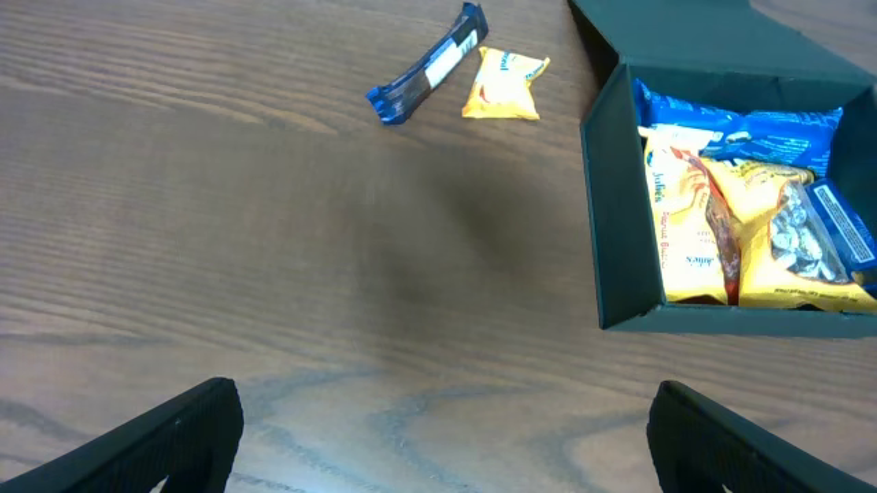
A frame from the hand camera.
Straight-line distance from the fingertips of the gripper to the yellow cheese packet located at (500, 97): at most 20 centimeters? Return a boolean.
false
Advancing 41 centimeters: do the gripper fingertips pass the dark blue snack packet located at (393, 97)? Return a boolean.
true
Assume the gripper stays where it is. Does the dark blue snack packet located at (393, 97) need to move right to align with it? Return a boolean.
true
